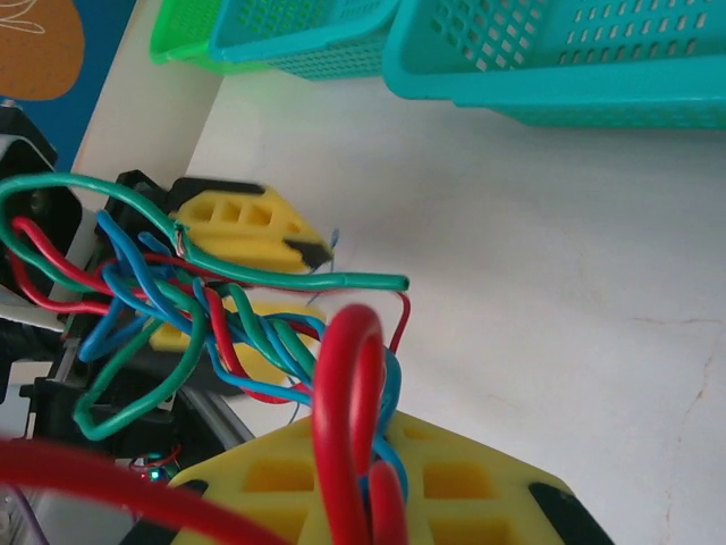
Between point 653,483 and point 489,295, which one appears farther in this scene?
point 489,295

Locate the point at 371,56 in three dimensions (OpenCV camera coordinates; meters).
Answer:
(0.008, -0.172, 0.354)

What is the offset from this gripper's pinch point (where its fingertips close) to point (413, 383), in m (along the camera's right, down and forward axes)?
(0.035, 0.044, 0.218)

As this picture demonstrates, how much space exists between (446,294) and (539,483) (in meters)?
0.250

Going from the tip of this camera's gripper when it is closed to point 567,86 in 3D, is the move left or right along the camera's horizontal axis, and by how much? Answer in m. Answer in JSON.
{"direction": "right", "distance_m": 0.081}

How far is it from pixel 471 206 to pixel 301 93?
28.4 centimetres

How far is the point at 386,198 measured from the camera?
37.3 cm

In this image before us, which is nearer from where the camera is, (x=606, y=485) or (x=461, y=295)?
(x=606, y=485)

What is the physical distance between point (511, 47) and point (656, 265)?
164 millimetres

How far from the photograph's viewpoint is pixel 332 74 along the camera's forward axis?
42.9 cm

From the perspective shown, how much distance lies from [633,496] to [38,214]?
11.20 inches

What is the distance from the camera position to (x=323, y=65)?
15.76 inches

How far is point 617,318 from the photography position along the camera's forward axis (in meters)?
0.236

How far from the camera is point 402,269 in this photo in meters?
0.343

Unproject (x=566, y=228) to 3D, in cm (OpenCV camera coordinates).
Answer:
(12.3, -2.6, 26.6)

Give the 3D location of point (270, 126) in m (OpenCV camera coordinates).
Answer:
(-0.108, -0.174, 0.531)

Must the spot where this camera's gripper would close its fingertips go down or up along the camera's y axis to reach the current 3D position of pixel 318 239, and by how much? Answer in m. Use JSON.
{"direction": "up", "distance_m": 0.047}

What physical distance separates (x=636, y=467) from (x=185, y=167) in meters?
0.702

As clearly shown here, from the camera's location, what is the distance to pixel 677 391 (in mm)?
211

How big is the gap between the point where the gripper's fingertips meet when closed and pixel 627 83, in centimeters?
15.4

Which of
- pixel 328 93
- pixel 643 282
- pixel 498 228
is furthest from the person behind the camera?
pixel 328 93

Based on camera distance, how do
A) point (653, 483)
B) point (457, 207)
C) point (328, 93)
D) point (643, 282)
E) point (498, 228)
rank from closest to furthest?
point (653, 483), point (643, 282), point (498, 228), point (457, 207), point (328, 93)

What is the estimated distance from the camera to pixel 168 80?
2.169 ft

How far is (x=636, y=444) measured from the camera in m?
0.217

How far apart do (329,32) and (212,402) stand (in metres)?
0.363

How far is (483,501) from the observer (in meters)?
0.060
